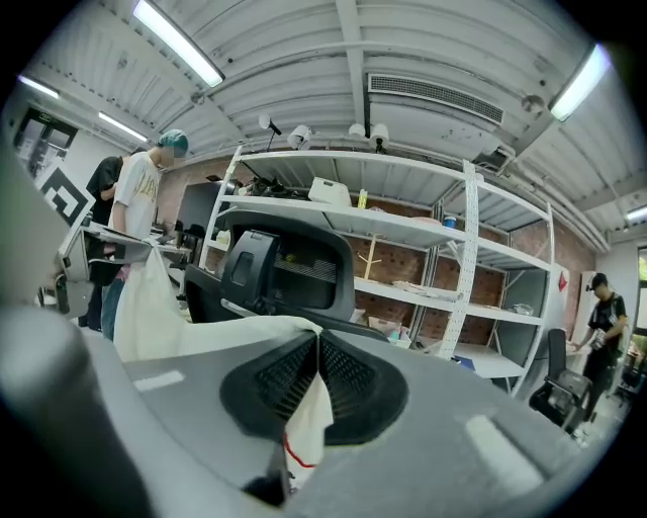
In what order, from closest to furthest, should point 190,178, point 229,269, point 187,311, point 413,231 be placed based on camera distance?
point 229,269 < point 413,231 < point 187,311 < point 190,178

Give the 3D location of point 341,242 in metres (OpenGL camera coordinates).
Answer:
(0.034, 0.022, -0.245)

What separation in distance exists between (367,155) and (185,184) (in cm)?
359.7

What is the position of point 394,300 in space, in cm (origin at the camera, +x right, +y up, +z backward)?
(70.9, -43.0, -134.0)

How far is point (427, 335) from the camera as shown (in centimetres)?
123.4

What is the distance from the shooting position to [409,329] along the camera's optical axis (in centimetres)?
122.9

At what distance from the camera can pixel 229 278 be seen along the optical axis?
0.677 ft

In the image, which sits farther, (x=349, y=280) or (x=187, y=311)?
(x=187, y=311)

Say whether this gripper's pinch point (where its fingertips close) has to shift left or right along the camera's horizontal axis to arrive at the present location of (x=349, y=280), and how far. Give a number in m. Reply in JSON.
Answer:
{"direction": "right", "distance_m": 0.062}

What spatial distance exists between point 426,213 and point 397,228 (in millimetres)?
764

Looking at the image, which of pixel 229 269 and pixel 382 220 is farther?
pixel 382 220

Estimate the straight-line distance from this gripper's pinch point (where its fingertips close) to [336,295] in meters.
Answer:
0.183

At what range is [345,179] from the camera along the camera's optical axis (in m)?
1.282

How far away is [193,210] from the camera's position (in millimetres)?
1586

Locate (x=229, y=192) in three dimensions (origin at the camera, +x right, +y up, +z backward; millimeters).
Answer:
(-909, 636, -1342)

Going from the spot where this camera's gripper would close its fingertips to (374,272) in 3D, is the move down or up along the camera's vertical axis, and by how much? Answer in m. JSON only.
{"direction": "down", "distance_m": 0.110}

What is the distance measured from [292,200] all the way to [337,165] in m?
0.479

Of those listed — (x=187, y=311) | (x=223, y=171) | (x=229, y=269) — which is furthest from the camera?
(x=223, y=171)

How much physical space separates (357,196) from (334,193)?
0.676 m

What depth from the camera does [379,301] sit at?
4.510ft

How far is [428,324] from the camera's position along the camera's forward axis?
1243mm

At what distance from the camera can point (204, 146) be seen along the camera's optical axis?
7.646ft

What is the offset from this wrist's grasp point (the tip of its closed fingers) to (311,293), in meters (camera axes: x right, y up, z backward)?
(-0.009, -0.020, -0.181)

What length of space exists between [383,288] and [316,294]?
620 mm

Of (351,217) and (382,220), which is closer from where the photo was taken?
(382,220)

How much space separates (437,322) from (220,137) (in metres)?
4.200

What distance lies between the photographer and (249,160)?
3.952 ft
